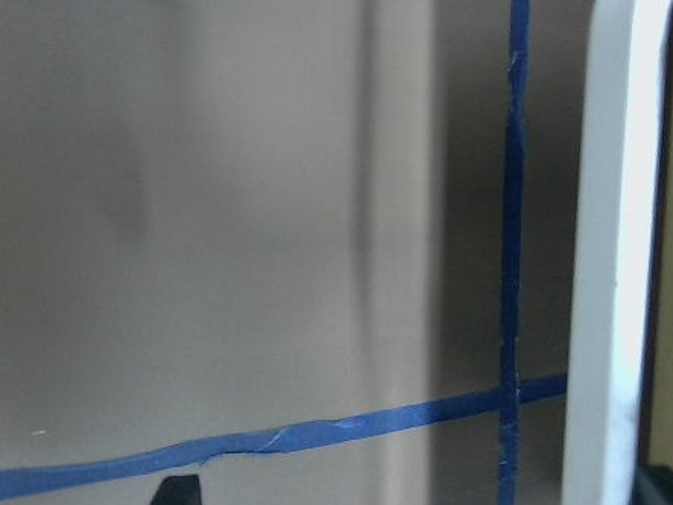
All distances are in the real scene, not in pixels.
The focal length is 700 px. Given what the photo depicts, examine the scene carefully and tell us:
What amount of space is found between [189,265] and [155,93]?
0.058 metres

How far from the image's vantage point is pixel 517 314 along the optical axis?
0.306 m

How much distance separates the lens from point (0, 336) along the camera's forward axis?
223 millimetres

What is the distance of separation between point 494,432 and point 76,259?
0.189 meters

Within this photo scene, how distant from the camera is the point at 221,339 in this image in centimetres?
25.2

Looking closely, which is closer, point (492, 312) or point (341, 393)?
point (341, 393)

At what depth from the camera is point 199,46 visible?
0.771 ft

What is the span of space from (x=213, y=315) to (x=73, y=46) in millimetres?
99

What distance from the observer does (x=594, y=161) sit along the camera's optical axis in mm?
133

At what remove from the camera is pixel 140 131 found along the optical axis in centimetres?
23.1

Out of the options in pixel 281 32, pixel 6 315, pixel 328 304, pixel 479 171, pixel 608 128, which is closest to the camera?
pixel 608 128

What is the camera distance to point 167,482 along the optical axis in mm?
143

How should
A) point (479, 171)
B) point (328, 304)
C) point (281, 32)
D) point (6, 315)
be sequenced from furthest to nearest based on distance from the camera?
point (479, 171) → point (328, 304) → point (281, 32) → point (6, 315)

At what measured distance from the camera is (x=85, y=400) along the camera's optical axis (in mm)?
236

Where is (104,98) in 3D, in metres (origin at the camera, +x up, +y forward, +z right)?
(0.049, 0.225, -0.074)

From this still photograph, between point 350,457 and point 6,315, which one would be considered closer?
point 6,315

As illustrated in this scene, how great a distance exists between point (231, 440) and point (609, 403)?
0.524 ft

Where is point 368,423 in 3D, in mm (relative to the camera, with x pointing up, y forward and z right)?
(-68, 281, 13)

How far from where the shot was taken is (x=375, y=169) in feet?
0.881

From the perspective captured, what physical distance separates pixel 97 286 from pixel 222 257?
4.2 cm

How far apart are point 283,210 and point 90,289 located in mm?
70

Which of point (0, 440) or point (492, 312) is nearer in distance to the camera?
point (0, 440)

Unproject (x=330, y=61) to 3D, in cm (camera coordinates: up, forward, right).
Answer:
(6.9, 25.5, -0.2)
